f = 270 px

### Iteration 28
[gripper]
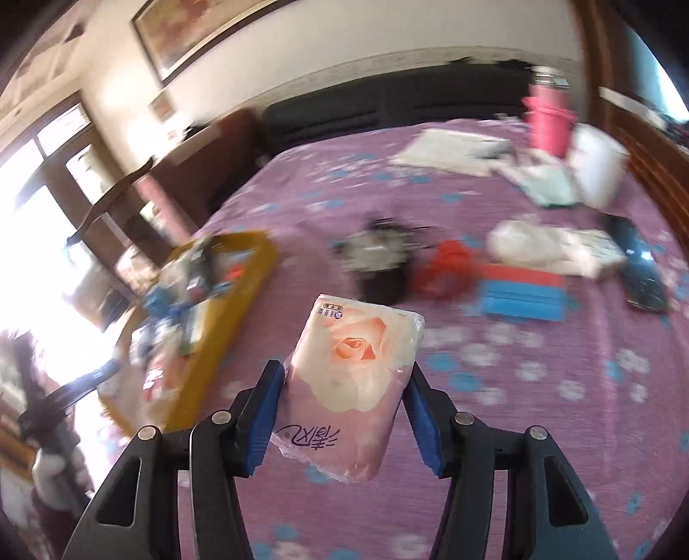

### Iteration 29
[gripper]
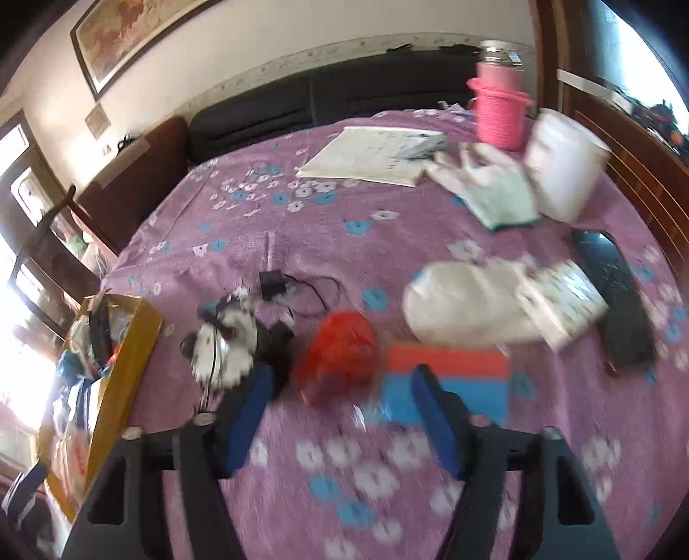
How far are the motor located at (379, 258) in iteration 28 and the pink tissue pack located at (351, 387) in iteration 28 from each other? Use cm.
15.1
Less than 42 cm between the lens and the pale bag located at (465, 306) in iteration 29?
Yes
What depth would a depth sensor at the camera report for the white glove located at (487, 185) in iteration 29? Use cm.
22.6
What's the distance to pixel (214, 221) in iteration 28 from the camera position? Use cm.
52.5
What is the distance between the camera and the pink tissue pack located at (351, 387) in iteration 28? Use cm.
9.7
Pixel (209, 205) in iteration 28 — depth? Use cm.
132.5
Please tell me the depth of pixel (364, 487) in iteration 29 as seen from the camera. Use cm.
13.4
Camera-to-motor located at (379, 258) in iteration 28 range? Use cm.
22.8
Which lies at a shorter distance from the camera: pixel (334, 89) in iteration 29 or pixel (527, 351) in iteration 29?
pixel (527, 351) in iteration 29
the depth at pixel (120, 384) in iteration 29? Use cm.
19.3
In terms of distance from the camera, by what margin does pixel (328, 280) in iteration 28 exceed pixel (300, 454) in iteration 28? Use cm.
21.6
